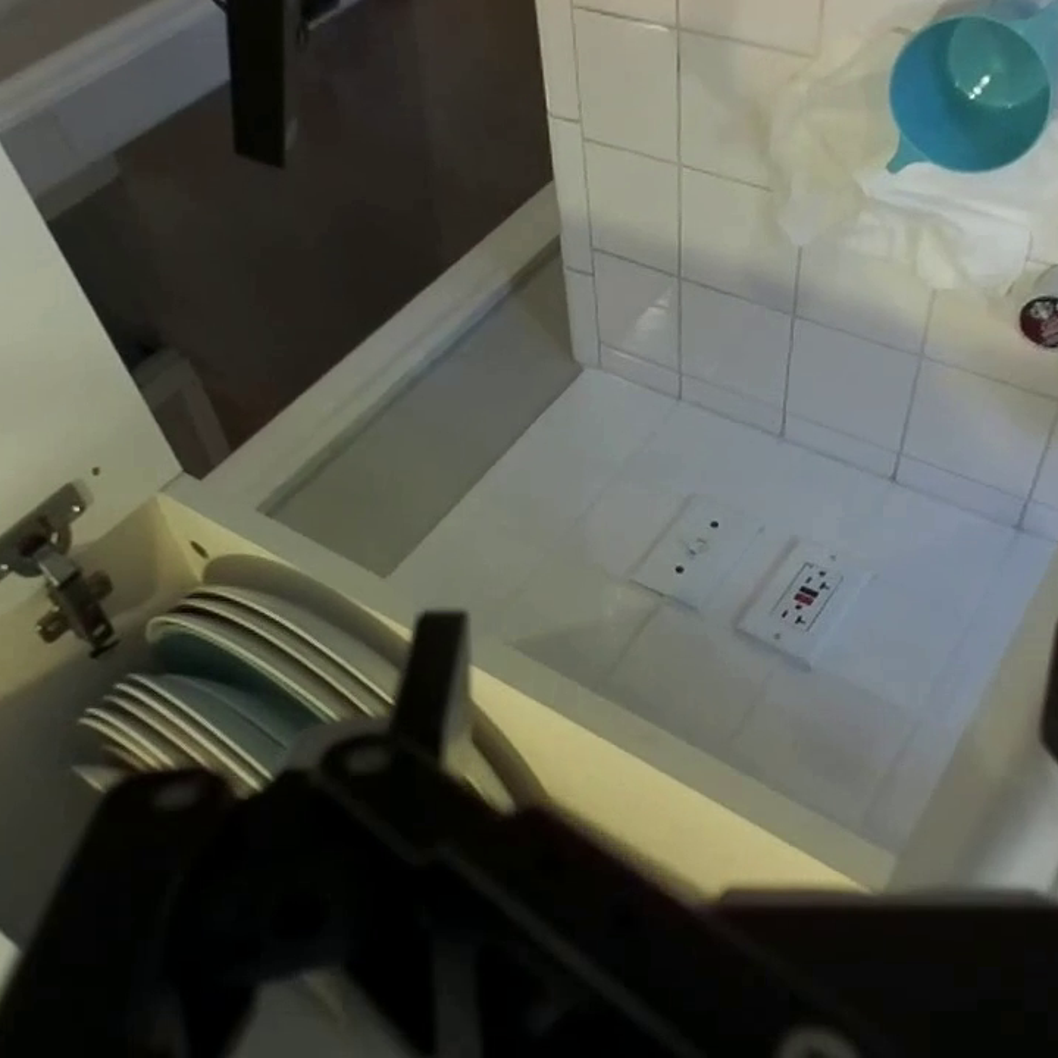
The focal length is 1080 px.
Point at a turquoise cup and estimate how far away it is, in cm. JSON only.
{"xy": [982, 63], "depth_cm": 68.0}
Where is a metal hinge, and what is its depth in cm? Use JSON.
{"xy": [28, 553], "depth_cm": 59.0}
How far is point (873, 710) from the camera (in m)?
0.82
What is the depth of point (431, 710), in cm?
12.7
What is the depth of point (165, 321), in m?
2.98
